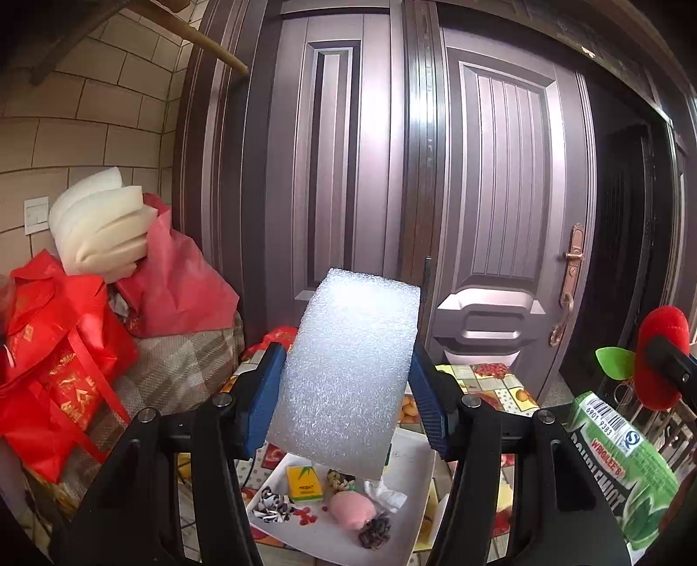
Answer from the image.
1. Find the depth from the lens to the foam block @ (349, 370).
103 millimeters
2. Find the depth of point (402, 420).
559 millimeters
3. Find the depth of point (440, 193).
729 millimeters
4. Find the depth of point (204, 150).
689 millimeters
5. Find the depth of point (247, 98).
655 millimeters
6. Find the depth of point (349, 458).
90 millimeters
